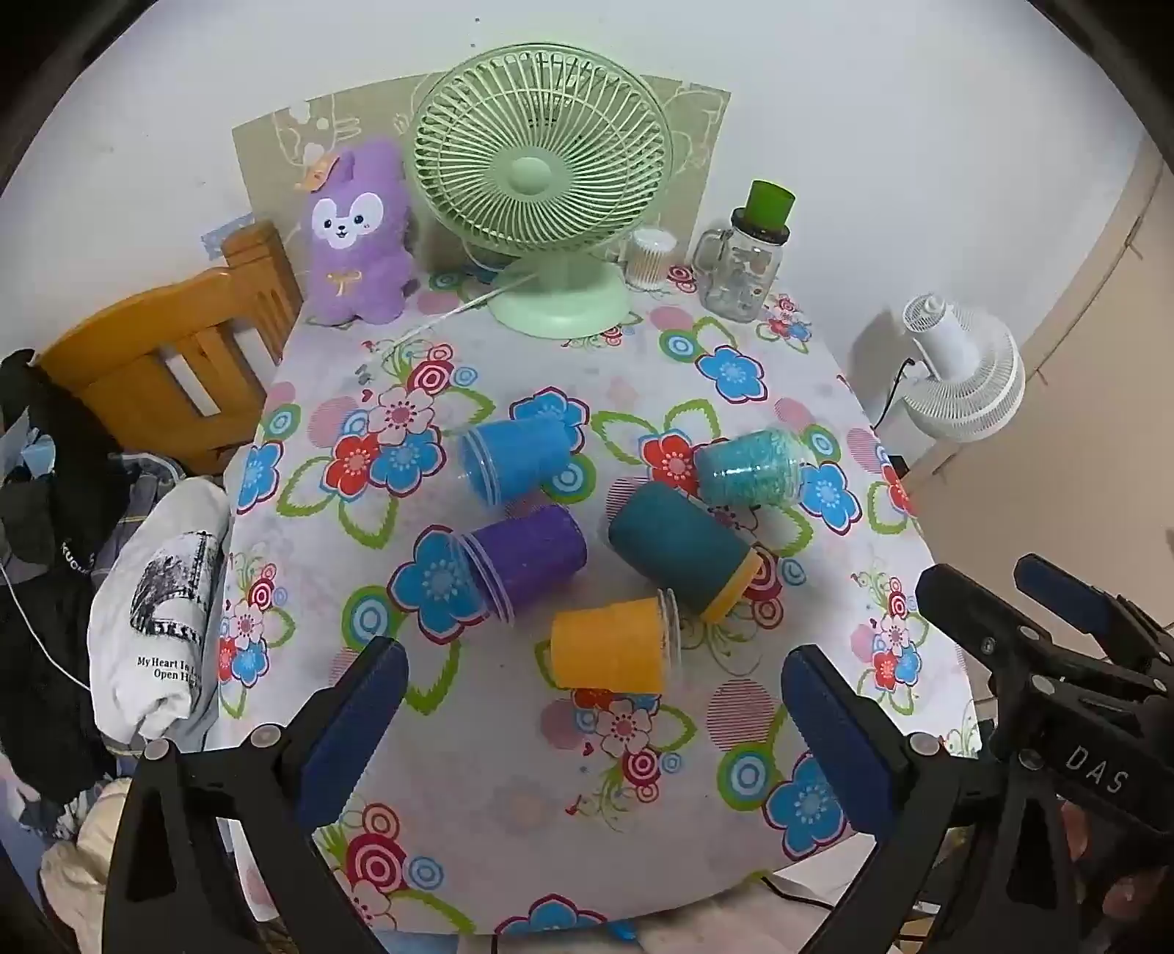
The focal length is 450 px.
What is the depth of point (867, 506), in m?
0.412
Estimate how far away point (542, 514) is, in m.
0.316
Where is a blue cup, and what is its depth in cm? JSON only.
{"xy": [507, 459], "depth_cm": 32.5}
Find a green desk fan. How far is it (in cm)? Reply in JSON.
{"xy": [540, 147], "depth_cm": 24.6}
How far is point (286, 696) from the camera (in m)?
0.275
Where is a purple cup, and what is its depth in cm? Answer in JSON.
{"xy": [519, 558], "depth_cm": 28.7}
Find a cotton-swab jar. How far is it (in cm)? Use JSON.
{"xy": [650, 246], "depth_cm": 48.4}
